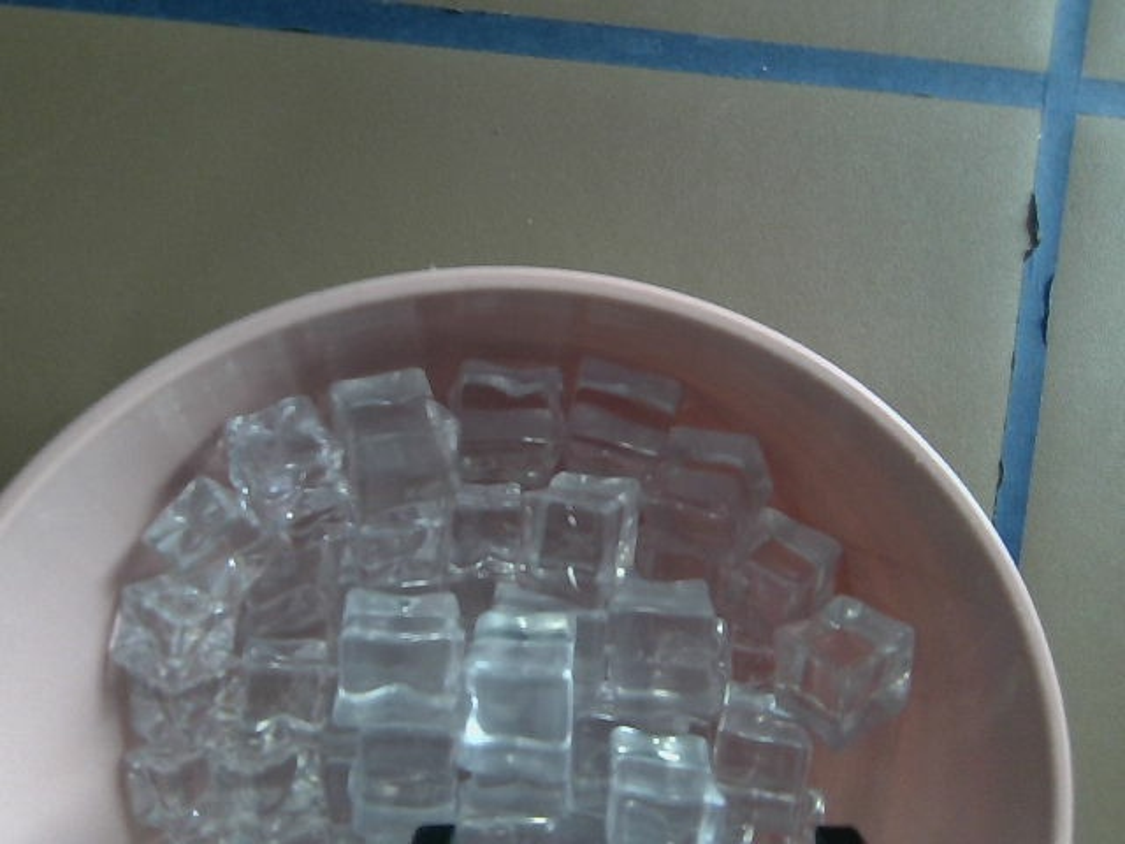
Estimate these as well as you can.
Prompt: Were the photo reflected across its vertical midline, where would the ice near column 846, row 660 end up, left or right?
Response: left

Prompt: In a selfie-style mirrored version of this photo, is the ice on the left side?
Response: yes

